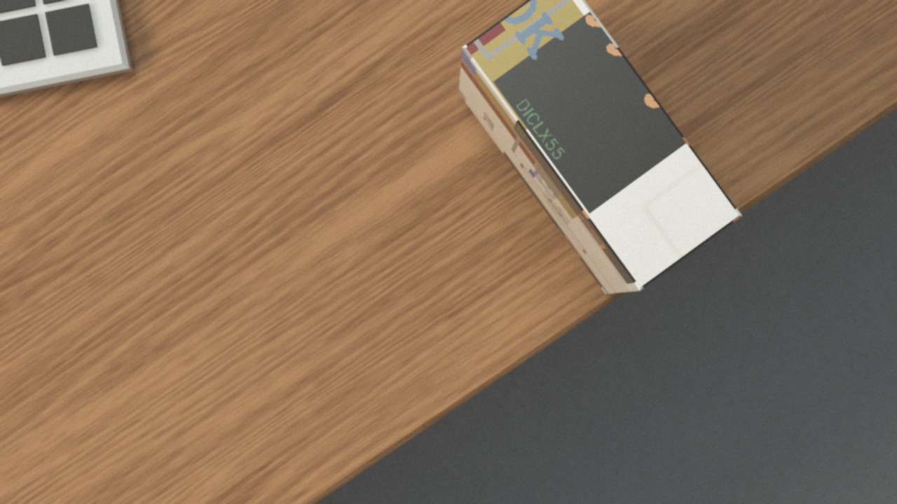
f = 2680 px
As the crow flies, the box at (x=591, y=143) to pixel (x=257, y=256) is 208 mm.
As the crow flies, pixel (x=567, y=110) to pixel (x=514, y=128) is 31 mm.
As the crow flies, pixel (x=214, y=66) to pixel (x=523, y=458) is 849 mm.
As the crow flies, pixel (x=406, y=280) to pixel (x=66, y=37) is 151 mm.
